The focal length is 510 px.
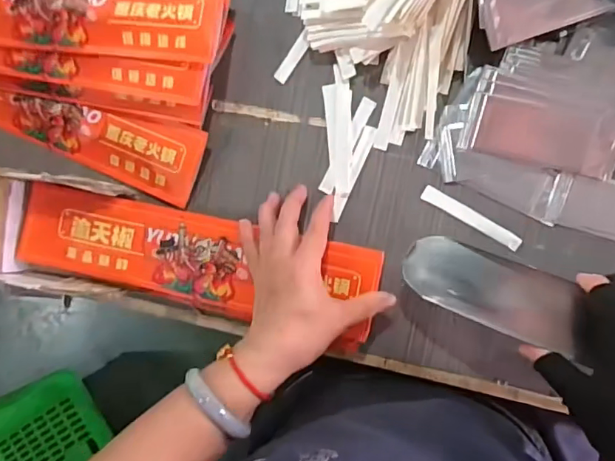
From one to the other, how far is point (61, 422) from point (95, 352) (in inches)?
6.98

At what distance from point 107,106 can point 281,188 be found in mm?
185

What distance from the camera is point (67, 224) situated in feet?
1.62

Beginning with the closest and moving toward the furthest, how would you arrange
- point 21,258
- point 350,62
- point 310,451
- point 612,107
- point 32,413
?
1. point 310,451
2. point 612,107
3. point 350,62
4. point 21,258
5. point 32,413

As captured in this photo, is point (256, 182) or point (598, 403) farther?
point (256, 182)

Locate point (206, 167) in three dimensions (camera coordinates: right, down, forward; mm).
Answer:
(-95, -60, 485)

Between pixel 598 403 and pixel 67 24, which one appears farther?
pixel 67 24

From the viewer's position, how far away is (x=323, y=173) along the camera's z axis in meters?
0.46

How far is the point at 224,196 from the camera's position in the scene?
48.6cm

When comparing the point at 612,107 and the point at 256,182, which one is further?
the point at 256,182

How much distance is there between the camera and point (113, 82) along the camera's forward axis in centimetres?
47.5

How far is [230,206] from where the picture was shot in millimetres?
485

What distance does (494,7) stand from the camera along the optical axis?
0.39 m

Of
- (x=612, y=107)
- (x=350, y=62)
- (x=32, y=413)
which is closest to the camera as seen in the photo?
(x=612, y=107)

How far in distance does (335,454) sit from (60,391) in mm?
1083

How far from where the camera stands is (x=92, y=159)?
50.7cm

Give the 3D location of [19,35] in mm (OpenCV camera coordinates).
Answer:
(-269, -182, 485)

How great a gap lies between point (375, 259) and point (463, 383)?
0.13 m

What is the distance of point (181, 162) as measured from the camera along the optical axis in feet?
1.57

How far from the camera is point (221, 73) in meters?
0.48

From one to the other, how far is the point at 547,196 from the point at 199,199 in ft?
1.02

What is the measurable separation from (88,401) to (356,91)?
1077 mm

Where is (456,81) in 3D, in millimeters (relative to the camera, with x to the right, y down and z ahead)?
(129, -129, 437)
